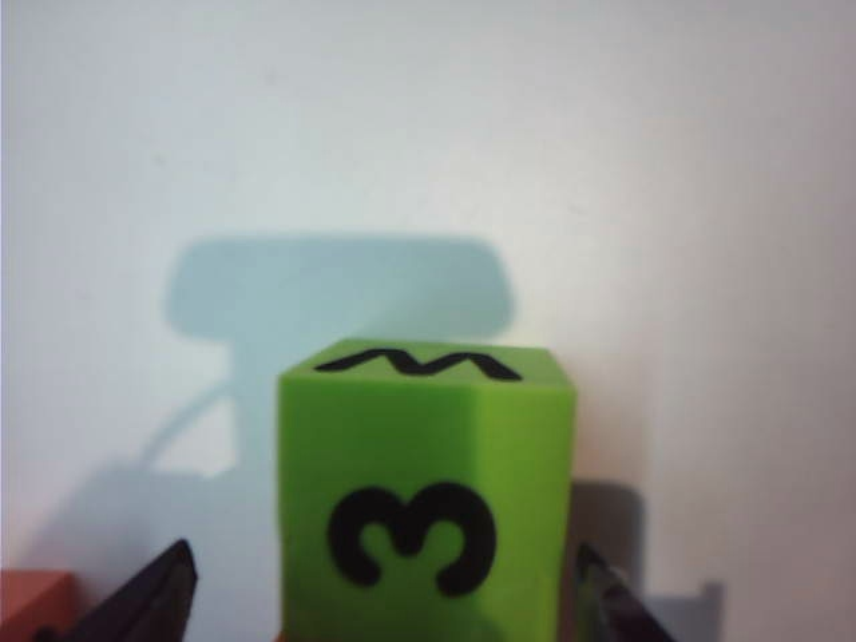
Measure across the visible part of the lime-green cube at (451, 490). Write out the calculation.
True span: about 5.0 cm
Endpoints: (280, 490), (569, 490)
Span in the image = 569 - 280 = 289 px
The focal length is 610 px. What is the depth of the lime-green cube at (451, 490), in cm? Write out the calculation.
Distance = focal length * true span / span in the image = 610 * 5.0 / 289 = 10.6 cm
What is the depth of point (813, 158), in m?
0.140
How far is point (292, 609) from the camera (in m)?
0.107
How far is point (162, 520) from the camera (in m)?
0.161
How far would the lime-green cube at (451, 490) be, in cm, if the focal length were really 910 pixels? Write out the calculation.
Distance = focal length * true span / span in the image = 910 * 5.0 / 289 = 15.7 cm
